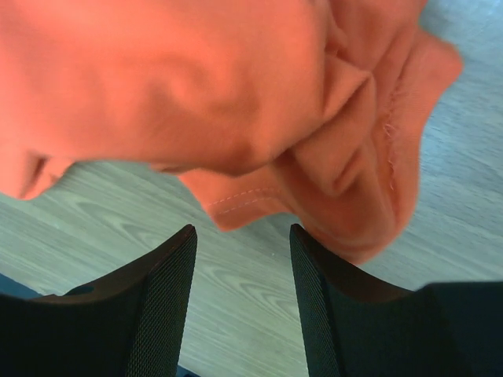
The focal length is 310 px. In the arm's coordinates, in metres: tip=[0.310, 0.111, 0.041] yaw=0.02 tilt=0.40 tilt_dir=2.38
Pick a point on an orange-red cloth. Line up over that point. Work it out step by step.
Orange-red cloth: pixel (292, 105)
Going straight down, the gripper lands at: (248, 218)
Gap right in the image ~ 0.025 m
Gap up in the image ~ 0.073 m
Image right, in the arm's axes = (cos(yaw), sin(yaw)) = (cos(0.02), sin(0.02)) = (1.000, 0.020)
Image up, in the arm's axes = (-sin(yaw), cos(yaw)) = (-0.020, 1.000)
Move = gap right * image right + gap up * image up = 0.025 * (1.000, 0.020) + 0.073 * (-0.020, 1.000) = (0.024, 0.073) m
Target = tip + move = (0.310, 0.111) + (0.024, 0.073) = (0.334, 0.184) m
Distance to move = sqrt(0.024**2 + 0.073**2) = 0.077 m
Lined up already (within 0.02 m)? 0.077 >= 0.02, so no
